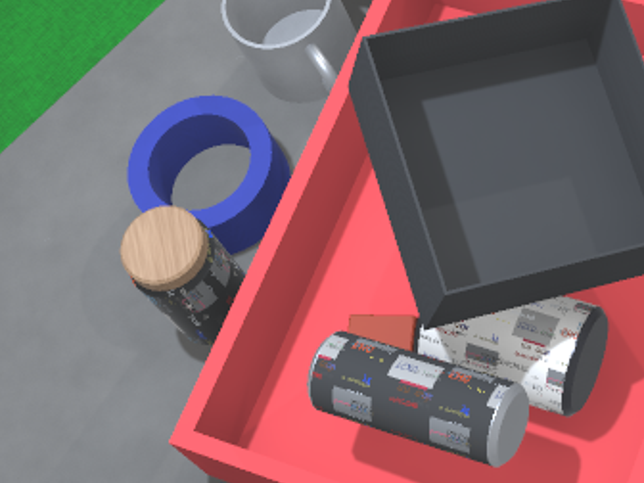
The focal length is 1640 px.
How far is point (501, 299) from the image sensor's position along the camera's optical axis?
1004 mm

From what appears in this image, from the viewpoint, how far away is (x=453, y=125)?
1.068m

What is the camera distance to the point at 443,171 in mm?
1056

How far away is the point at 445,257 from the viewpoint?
103.7 cm

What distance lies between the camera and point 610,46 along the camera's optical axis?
41.91 inches

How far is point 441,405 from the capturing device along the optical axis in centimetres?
99.2

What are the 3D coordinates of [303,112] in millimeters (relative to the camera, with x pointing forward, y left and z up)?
(1229, 13, 96)

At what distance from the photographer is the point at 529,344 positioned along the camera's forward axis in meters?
1.026

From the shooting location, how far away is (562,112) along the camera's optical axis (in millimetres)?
1081

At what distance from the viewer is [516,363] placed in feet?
3.379
